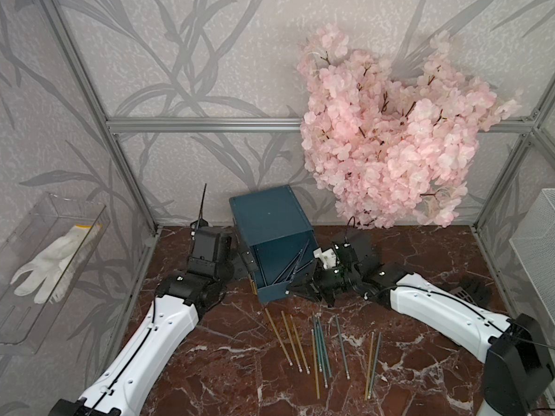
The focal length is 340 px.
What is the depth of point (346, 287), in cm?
70.3
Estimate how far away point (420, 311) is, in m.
0.566
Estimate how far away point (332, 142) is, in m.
0.676
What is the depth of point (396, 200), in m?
0.717
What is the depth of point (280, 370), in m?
0.899
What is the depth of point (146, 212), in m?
1.190
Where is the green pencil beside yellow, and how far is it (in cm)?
(370, 390), 86.0 cm
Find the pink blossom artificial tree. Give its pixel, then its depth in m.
(387, 153), 0.635 m
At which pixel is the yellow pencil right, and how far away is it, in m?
(373, 334), 0.960 m
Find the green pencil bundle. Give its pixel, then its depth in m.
(321, 343), 0.937 m
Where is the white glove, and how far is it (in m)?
(53, 268), 0.690 m
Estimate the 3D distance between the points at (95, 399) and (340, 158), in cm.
60.3
